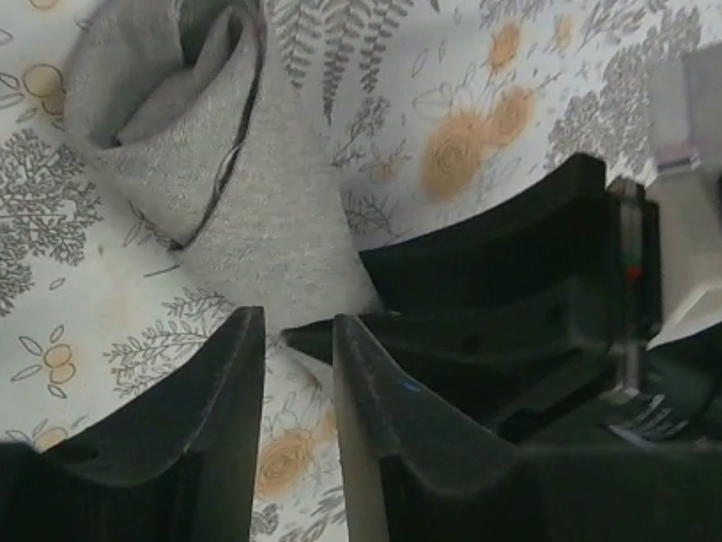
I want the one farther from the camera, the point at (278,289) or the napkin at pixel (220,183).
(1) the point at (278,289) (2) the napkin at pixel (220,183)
(1)

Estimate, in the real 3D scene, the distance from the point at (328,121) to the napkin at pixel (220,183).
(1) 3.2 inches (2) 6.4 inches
(1)

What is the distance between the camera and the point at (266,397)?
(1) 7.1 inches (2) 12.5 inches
(2)

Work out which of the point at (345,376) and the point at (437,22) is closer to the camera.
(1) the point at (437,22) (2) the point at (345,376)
(2)

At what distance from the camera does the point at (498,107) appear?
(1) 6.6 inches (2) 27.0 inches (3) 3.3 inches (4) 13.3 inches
(4)

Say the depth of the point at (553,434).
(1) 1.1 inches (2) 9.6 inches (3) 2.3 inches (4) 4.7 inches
(2)

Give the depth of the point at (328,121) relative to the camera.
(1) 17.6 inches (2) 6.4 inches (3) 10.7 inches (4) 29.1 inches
(3)

